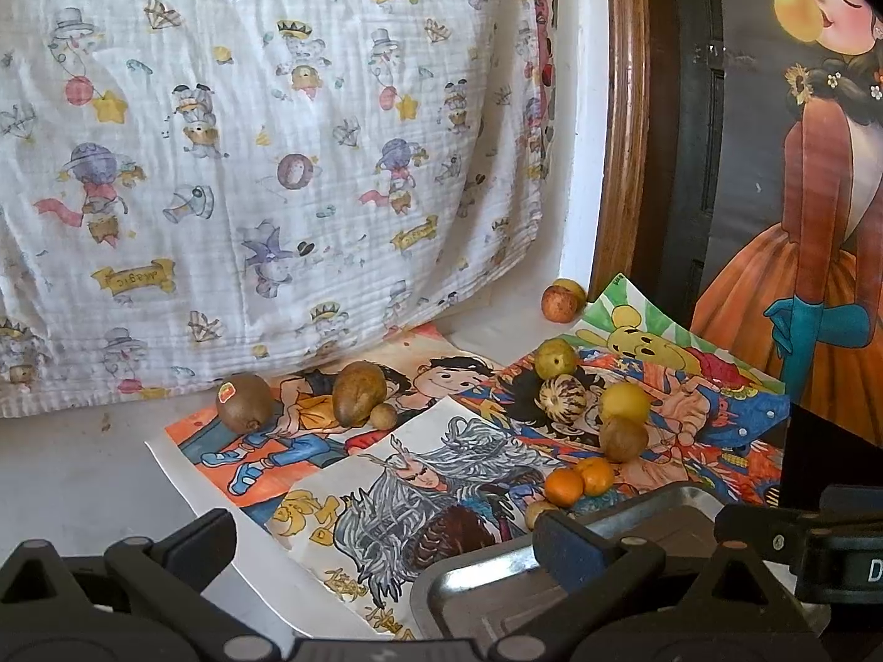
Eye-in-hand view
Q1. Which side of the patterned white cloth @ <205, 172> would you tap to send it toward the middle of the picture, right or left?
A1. Left.

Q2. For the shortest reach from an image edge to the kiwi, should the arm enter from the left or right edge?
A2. Left.

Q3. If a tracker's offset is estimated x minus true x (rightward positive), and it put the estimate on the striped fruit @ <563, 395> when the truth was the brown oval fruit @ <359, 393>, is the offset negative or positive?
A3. Positive.

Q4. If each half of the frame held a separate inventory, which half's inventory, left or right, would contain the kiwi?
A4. Left.

